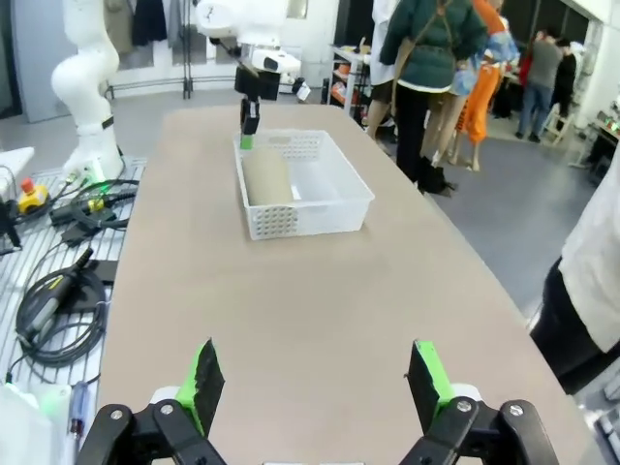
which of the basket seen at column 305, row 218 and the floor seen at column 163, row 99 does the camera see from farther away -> The floor
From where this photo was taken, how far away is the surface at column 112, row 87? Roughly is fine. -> Approx. 3.4 m
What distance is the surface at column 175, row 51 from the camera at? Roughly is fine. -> Approx. 3.4 m
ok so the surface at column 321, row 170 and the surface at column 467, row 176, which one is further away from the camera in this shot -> The surface at column 467, row 176
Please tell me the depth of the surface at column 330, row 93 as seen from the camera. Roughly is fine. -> Approx. 3.3 m
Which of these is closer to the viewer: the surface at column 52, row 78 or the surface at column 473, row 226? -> The surface at column 52, row 78
